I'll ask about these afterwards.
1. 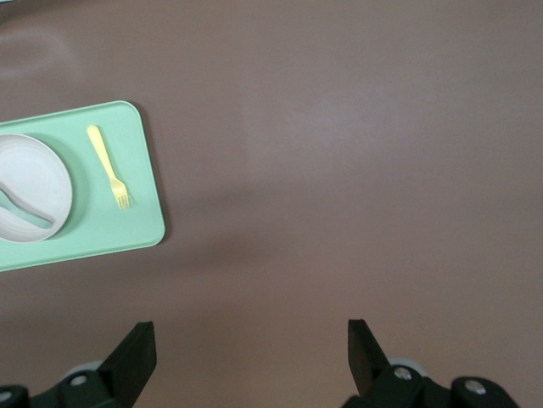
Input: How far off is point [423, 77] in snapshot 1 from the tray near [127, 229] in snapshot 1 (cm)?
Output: about 59.5 cm
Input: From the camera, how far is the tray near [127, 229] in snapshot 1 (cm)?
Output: about 61.3 cm
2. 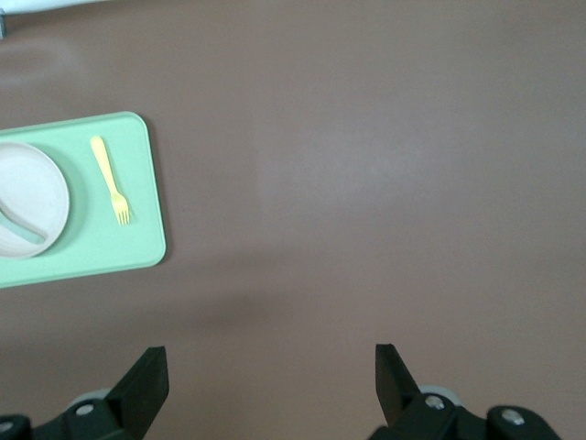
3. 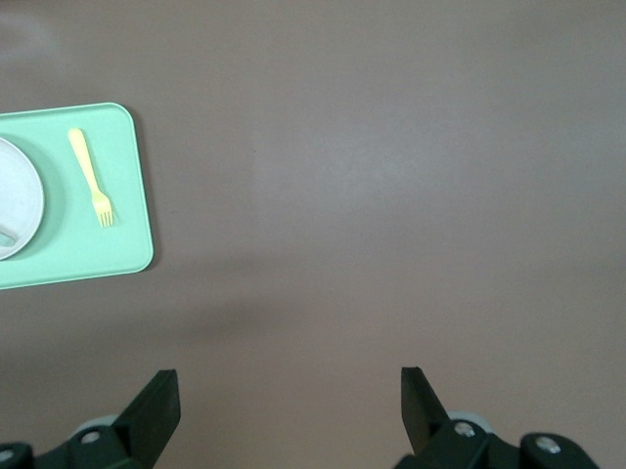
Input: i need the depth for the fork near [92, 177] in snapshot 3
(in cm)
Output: about 58.8 cm
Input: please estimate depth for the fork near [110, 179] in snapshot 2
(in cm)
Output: about 60.8 cm
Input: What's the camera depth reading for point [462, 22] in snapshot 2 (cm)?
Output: about 58.8 cm
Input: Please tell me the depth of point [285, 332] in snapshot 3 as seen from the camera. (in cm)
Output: about 62.5 cm
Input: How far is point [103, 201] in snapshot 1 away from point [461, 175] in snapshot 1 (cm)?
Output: about 65.1 cm
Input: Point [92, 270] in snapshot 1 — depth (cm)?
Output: about 63.0 cm
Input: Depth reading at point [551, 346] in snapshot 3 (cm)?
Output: about 64.6 cm
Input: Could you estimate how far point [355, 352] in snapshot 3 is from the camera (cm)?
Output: about 63.2 cm
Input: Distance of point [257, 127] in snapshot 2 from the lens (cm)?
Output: about 60.3 cm
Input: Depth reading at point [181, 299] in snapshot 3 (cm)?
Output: about 61.4 cm
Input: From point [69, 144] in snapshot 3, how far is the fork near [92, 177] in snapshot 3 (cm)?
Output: about 6.0 cm
